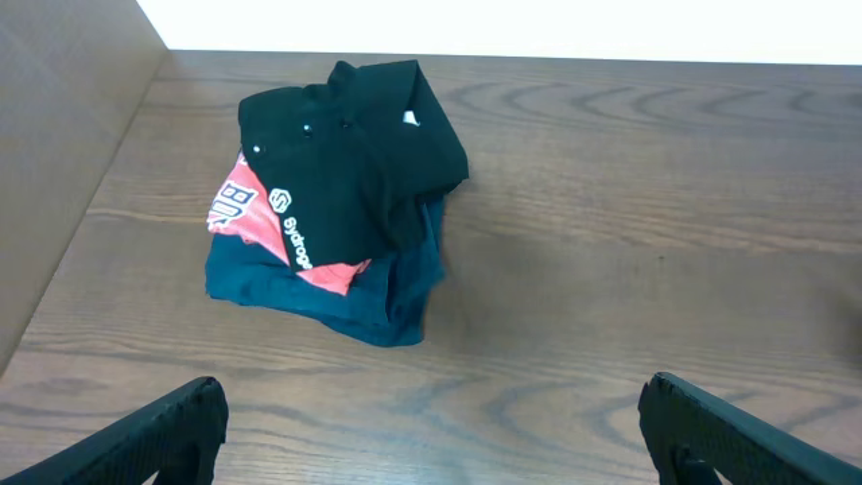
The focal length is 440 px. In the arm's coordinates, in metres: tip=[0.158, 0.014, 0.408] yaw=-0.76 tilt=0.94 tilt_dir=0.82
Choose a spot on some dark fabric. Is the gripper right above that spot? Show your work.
Dark fabric: at (357, 166)
Where the gripper would land: (438, 457)
Gap right in the image: about -0.079 m
Gap up in the image: about 0.253 m
Image right, in the arm's axes = (cos(yaw), sin(yaw)) = (cos(-0.76), sin(-0.76)) = (0.725, -0.689)
Image up, in the arm's axes = (-sin(yaw), cos(yaw)) = (0.689, 0.725)
Move = gap right * image right + gap up * image up = -0.079 * (0.725, -0.689) + 0.253 * (0.689, 0.725) = (0.117, 0.238) m
Goal = tip + move = (0.158, 0.014) + (0.117, 0.238) = (0.275, 0.252) m
Distance to move = sqrt(0.117^2 + 0.238^2) = 0.265 m
Lined up (within 0.02 m)? 0.265 >= 0.02, so no
